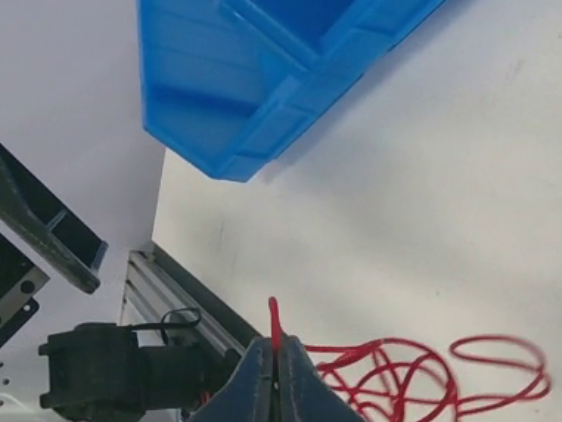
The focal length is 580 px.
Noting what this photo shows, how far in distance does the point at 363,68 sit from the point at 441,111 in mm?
59

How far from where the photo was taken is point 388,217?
0.371m

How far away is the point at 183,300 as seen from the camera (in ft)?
2.143

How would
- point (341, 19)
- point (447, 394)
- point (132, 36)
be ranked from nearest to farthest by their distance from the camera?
point (447, 394)
point (341, 19)
point (132, 36)

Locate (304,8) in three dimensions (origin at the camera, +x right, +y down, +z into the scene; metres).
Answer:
(0.014, -0.122, 0.364)

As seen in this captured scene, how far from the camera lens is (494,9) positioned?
319 mm

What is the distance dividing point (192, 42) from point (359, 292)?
269mm

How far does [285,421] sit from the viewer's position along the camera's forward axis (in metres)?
0.087

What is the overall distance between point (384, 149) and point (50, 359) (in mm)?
329

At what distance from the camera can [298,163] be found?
473mm

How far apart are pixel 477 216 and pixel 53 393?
0.366 m

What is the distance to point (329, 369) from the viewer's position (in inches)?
15.65

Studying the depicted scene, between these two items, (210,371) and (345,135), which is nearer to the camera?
(345,135)

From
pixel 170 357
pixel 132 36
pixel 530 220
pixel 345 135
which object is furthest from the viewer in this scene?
pixel 132 36

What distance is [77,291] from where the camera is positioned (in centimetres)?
81.5

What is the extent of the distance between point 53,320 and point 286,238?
0.486 metres

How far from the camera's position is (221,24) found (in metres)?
0.539

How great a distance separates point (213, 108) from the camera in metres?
0.494

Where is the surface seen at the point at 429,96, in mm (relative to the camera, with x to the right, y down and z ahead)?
(89, -68, 353)

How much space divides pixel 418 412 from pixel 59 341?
32.1cm

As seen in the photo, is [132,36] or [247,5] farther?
[132,36]

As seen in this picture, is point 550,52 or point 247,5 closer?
point 550,52

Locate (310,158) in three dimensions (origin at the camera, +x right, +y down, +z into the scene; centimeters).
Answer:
(2.3, -4.0, 45.8)
